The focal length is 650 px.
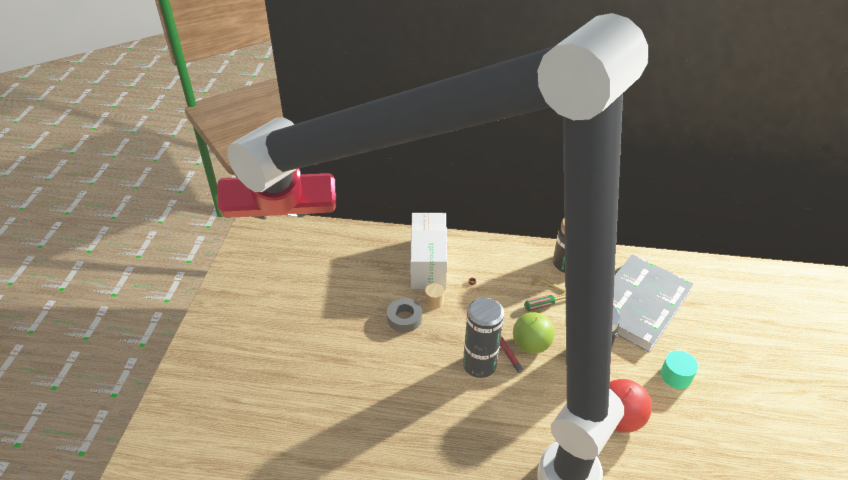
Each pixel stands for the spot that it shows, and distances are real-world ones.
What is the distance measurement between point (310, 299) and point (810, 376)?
81.5 centimetres

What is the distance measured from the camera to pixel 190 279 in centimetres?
214.2

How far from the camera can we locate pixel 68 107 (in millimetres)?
2895

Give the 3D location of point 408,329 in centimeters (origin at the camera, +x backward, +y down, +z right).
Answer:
(-107.3, 14.7, -2.5)

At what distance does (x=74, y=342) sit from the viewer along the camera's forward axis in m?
1.95

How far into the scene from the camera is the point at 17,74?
3101mm

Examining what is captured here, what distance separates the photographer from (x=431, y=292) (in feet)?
3.62

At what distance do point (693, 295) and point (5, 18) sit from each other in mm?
3219

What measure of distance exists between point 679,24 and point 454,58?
45.0cm

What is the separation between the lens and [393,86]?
145.2 cm

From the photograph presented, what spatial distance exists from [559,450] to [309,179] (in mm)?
488

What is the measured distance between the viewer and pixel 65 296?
2.08 metres

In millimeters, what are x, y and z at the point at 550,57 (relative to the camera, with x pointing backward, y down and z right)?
(-507, -142, 98)

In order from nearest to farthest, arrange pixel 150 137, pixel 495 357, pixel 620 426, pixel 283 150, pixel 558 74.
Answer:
pixel 558 74 → pixel 283 150 → pixel 620 426 → pixel 495 357 → pixel 150 137

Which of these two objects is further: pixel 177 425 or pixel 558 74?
pixel 177 425

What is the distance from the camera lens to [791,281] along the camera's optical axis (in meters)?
1.17

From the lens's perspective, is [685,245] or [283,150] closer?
[283,150]
